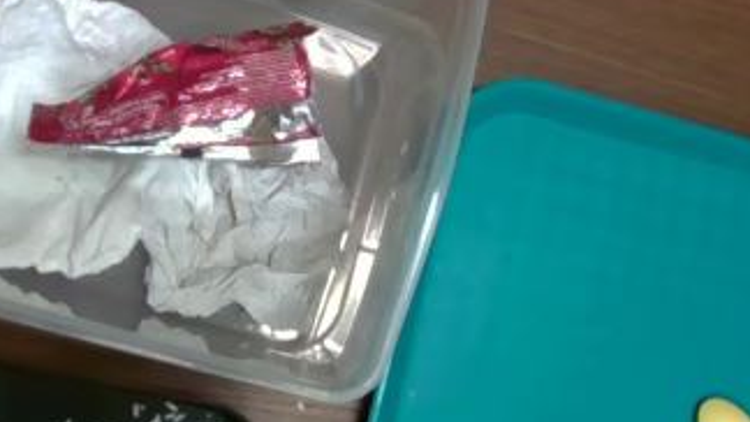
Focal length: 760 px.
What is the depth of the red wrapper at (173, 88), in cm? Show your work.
Physical size ≈ 4.7 cm
Edge pixels: (173, 45), (173, 154)
Size in pixels = 154 − 45 = 109 px
Depth = focal length × physical size ÷ size in pixels = 760 × 4.7 ÷ 109 = 32.8 cm
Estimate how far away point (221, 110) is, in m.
0.327
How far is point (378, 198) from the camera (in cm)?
37.8
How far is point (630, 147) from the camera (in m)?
0.404
